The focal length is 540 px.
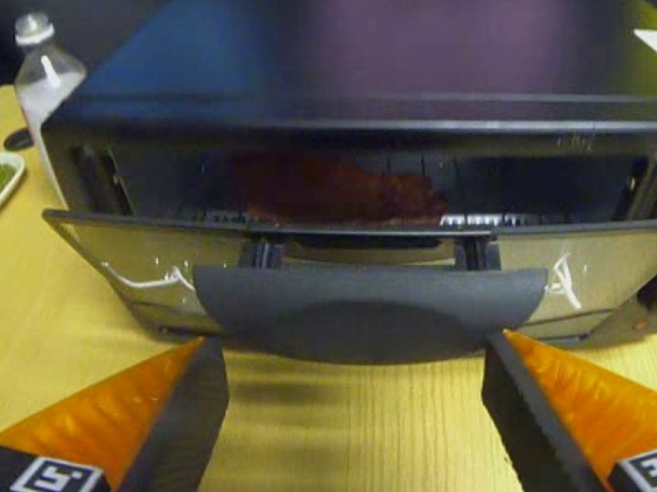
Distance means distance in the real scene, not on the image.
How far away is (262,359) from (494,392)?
207 millimetres

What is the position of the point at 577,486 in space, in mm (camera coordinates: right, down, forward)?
(44, 55, 84)

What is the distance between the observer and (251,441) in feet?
0.95

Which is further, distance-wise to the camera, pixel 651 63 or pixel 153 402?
pixel 651 63

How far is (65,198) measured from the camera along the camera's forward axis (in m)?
0.23

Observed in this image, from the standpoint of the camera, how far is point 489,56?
21.5cm

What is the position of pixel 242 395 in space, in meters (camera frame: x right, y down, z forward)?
(-0.051, 0.105, 0.312)

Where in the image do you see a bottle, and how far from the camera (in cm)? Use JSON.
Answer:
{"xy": [43, 78], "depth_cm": 33.5}

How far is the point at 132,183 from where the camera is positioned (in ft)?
0.81

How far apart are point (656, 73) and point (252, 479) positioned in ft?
1.02

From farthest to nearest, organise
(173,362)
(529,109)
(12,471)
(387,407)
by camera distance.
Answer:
(387,407) → (529,109) → (173,362) → (12,471)

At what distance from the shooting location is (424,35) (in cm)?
23.4

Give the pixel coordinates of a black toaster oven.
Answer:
(412, 160)

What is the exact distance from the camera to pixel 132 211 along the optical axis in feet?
0.84

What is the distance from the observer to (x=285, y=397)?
31.1 centimetres

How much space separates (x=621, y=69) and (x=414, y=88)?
3.95 inches

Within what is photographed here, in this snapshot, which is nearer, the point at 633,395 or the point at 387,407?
the point at 633,395

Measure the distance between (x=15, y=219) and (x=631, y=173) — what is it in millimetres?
478

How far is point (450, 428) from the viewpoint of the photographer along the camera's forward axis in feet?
0.94
